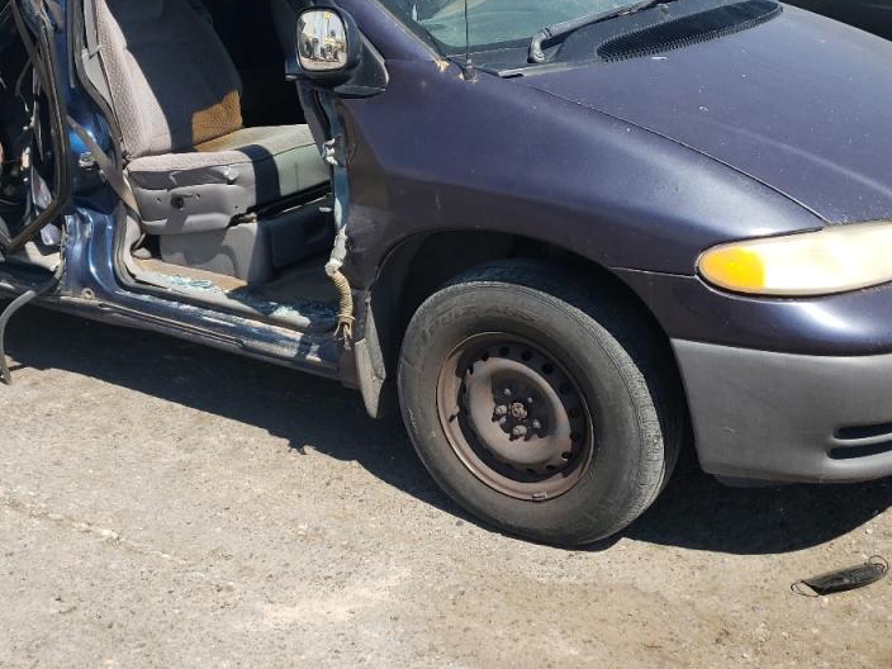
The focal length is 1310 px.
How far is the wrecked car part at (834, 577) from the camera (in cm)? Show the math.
Endpoints: (796, 591), (888, 562)
Real size ~ 24.1 cm
Size in the image = sqrt((888 - 796)**2 + (591 - 562)**2) = 96 px
Depth = focal length * real size / size in the image = 1310 * 24.1 / 96 = 328.9 cm
